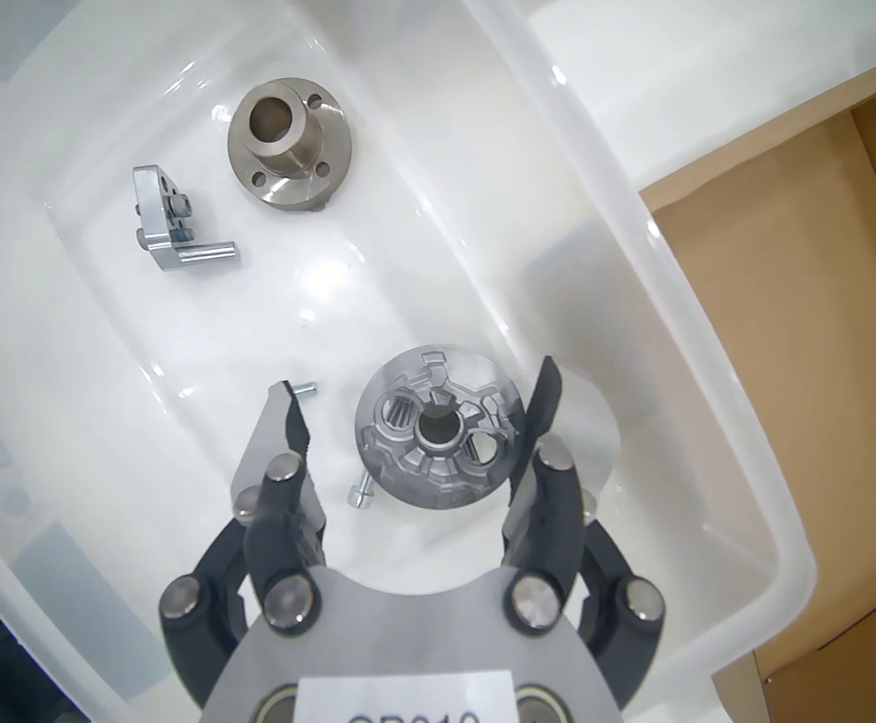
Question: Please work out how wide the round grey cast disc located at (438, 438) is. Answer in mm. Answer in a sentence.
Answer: A gripper closing on the round grey cast disc located at (438, 438) needs an opening of about 56 mm.

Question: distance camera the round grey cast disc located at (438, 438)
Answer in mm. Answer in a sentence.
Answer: The depth of the round grey cast disc located at (438, 438) is 106 mm.

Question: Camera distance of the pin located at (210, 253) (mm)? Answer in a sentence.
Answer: The camera is separated from the pin located at (210, 253) by 151 mm.

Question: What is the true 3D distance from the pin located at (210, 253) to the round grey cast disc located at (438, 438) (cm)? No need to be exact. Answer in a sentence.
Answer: Measured in 3D, the distance from the pin located at (210, 253) to the round grey cast disc located at (438, 438) is 14 cm.

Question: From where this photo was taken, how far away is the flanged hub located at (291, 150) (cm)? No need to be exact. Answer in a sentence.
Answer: From the viewpoint of this photo, the flanged hub located at (291, 150) is 14 cm away.

